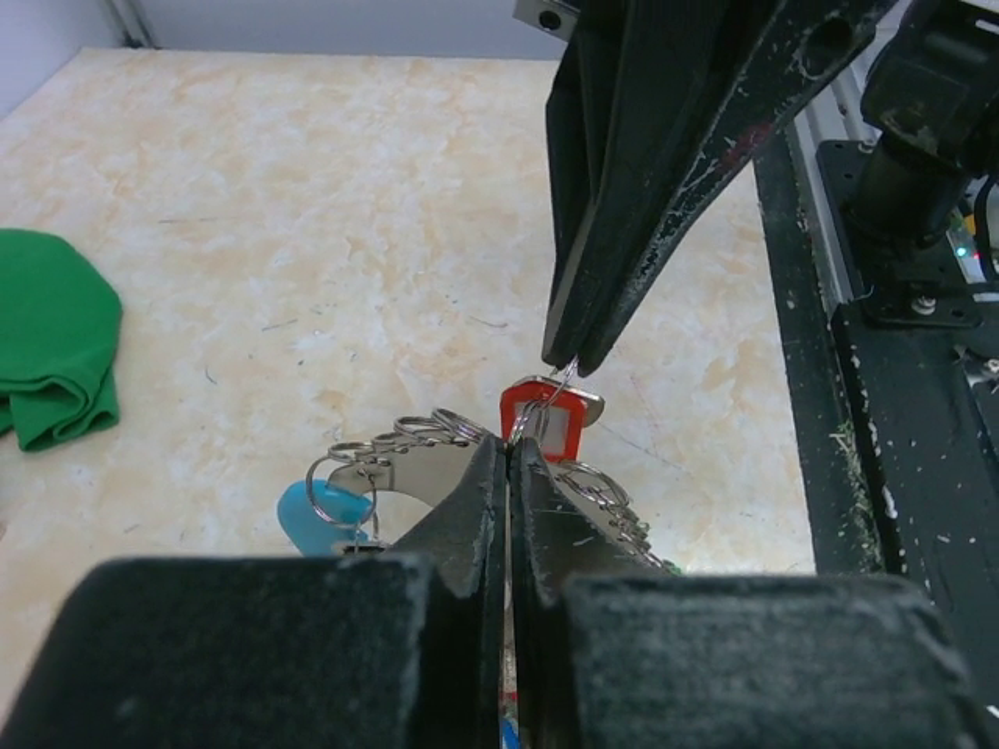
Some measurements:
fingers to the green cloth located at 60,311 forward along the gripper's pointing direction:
203 millimeters.
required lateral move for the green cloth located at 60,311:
Left.
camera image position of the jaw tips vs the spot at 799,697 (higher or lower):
Higher.
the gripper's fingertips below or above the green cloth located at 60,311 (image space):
Below.
